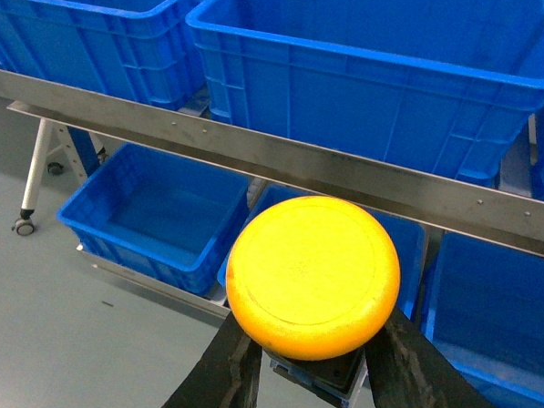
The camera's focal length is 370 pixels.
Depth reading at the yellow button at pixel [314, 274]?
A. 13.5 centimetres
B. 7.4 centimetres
B.
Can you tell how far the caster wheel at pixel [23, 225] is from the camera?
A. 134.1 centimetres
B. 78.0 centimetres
A.
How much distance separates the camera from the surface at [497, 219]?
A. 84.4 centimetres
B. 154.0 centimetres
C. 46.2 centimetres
C.
